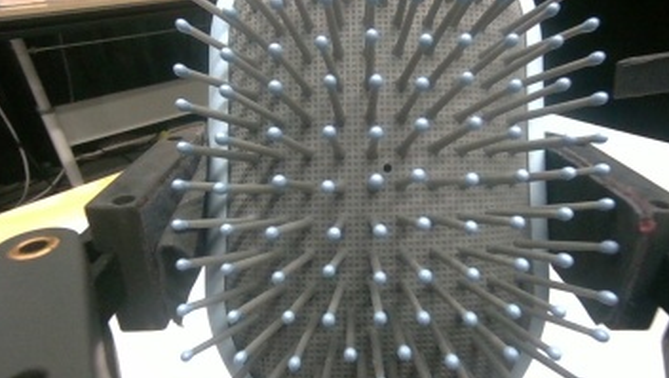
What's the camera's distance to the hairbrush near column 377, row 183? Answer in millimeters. Approximately 84 mm.
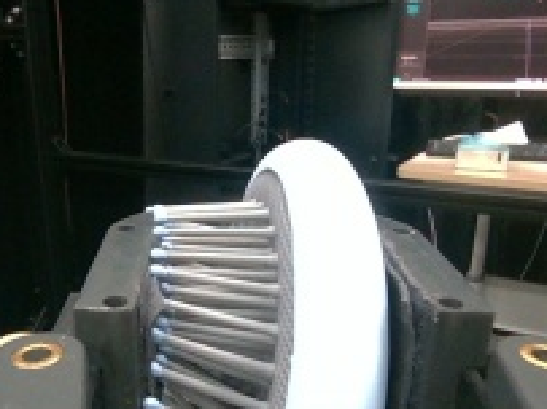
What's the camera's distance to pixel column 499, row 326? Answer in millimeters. Approximately 1640 mm.
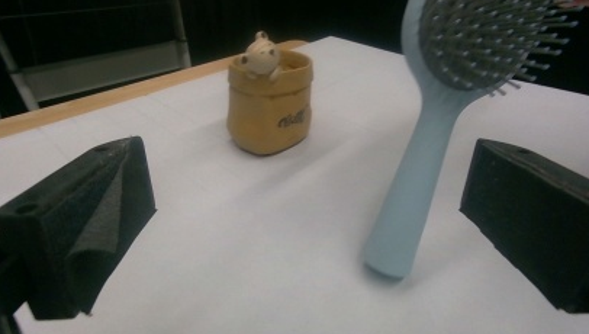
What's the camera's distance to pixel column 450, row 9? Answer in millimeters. Approximately 156 mm.
